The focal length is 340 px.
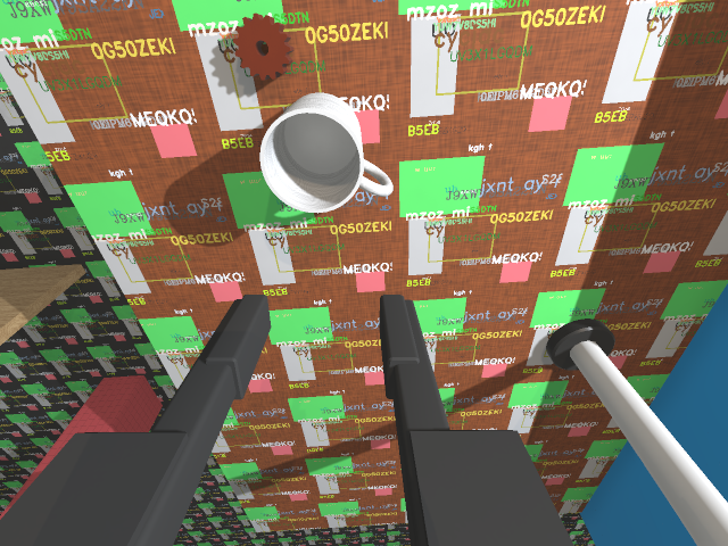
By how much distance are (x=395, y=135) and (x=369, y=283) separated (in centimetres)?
18.6

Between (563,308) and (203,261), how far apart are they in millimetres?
488

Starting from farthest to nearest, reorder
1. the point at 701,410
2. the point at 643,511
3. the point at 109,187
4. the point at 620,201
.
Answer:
the point at 643,511 → the point at 701,410 → the point at 620,201 → the point at 109,187

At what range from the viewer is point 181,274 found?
17.11 inches

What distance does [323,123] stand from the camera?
33.8 cm

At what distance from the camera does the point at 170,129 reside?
0.341 metres

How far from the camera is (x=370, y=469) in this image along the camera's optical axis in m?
0.707

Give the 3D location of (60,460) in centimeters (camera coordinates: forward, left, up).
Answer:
(5.5, 4.8, -3.0)

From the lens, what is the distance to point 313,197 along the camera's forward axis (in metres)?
0.309

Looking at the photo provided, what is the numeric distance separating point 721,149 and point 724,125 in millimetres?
27

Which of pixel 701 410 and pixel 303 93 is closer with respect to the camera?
pixel 303 93

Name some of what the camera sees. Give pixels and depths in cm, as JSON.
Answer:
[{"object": "gear", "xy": [254, 47], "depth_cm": 28.7}, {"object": "mug", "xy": [317, 156], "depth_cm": 35.6}]

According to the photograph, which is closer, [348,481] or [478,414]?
[478,414]

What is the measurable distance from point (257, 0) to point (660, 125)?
406mm

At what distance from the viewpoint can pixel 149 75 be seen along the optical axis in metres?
0.315

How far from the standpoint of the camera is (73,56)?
306 millimetres

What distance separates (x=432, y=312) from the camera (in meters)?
0.481

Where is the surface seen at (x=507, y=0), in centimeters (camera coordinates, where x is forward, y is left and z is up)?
(29.3, -12.3, 23.2)
